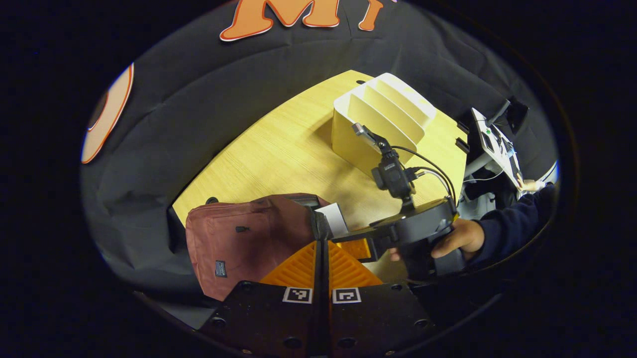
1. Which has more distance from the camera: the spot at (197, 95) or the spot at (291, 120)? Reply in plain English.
That's the spot at (291, 120).
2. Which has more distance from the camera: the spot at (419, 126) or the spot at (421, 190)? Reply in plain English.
That's the spot at (421, 190).
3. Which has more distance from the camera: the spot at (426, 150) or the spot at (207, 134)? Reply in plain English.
That's the spot at (426, 150).
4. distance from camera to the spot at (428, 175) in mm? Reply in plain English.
The spot at (428, 175) sits about 489 mm away.
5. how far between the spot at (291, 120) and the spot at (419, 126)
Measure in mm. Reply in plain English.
I'd say 457 mm.
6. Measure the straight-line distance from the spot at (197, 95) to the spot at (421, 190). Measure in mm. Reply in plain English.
About 730 mm, straight-line.
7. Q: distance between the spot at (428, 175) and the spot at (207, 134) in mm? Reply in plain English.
The distance is about 762 mm.
